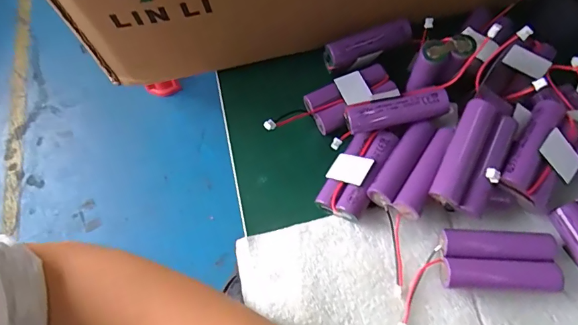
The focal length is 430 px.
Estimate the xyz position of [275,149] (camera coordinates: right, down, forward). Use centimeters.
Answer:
(-1.1, -1.0, 33.4)

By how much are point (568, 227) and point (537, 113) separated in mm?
73

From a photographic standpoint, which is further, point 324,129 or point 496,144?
point 324,129

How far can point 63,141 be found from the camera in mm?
1189

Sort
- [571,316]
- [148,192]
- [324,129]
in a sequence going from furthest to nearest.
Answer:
[148,192]
[324,129]
[571,316]

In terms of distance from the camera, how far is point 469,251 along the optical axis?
0.851 feet

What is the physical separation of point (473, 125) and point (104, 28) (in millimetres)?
253

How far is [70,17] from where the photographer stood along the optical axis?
0.951 feet

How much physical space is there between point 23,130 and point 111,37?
42.49 inches

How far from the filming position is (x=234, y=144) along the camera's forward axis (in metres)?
0.346

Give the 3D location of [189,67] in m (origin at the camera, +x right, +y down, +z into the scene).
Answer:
(-0.081, -0.077, 0.353)

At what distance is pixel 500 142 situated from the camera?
26.5cm

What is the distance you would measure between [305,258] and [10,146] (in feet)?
3.969

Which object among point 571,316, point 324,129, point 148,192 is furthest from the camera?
point 148,192

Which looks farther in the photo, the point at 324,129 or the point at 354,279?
the point at 324,129

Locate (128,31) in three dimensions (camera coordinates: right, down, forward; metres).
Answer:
(-0.113, -0.092, 0.303)

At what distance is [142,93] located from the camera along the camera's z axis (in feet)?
4.033

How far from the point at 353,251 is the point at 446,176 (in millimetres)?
76

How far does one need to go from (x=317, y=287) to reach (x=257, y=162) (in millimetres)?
105

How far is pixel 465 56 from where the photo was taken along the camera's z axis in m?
0.277

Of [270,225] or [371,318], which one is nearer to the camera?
[371,318]

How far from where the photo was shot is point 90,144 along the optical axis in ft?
3.968
